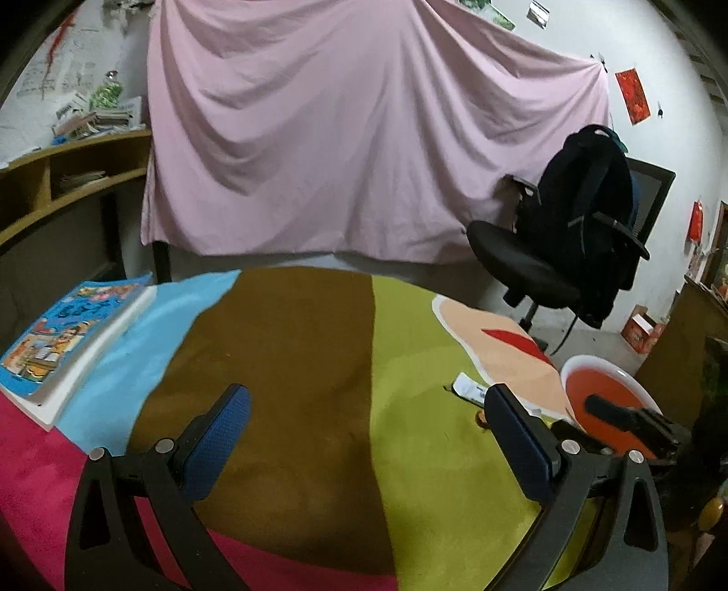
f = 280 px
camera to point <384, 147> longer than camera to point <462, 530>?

yes

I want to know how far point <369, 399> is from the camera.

around 18cm

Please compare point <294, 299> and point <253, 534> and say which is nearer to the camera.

point <253, 534>

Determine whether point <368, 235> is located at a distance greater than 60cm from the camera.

yes

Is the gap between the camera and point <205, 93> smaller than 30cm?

no

